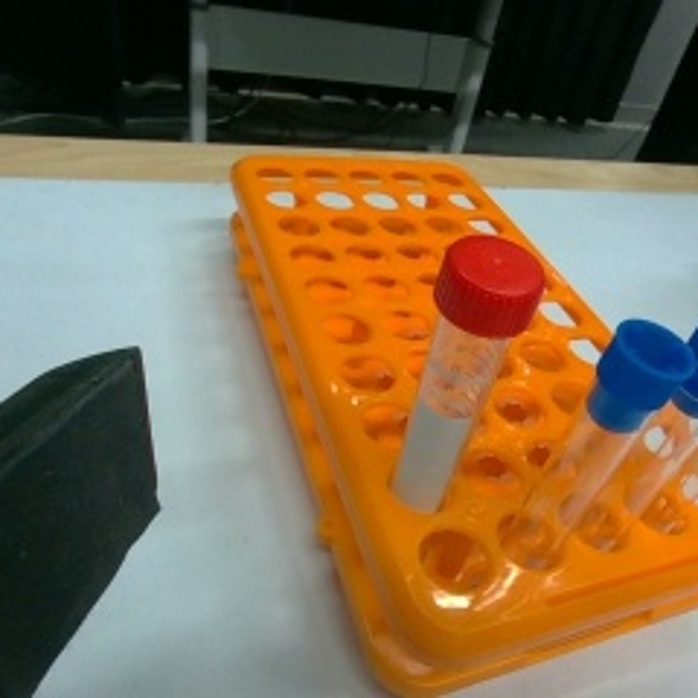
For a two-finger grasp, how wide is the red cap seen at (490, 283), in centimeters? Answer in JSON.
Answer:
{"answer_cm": 2.0}
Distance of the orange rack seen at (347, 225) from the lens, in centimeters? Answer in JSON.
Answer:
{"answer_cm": 27.6}
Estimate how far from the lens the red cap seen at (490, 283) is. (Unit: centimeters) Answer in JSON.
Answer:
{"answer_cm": 11.9}
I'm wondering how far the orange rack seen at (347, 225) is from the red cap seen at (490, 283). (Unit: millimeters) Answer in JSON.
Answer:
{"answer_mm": 167}
